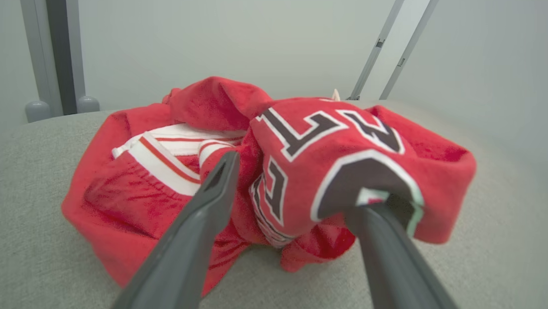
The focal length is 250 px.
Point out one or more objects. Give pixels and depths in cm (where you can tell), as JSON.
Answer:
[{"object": "jersey", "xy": [331, 154]}, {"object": "striped garment", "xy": [166, 164], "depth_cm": 16.1}]

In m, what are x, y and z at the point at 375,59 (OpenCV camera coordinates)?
(0.472, -0.446, 1.102)

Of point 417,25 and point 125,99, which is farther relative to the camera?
point 417,25

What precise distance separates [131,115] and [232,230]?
12.2 cm

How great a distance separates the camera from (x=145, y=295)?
0.180 ft

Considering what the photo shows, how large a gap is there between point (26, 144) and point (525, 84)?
1.12 m

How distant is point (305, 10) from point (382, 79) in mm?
556

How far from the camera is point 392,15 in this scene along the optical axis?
0.98 meters

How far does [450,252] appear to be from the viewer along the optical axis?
24.4 cm

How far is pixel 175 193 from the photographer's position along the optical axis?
0.517 feet

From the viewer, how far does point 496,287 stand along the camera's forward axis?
8.93 inches

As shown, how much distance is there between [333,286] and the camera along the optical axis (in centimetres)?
18.1

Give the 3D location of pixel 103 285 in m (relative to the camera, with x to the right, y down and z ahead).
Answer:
(-0.104, 0.080, 0.154)

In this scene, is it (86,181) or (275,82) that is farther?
(275,82)

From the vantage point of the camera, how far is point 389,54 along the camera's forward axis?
1.04 metres

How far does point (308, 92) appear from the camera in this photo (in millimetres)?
986

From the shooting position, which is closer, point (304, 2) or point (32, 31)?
point (32, 31)

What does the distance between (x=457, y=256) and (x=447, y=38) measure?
0.87m
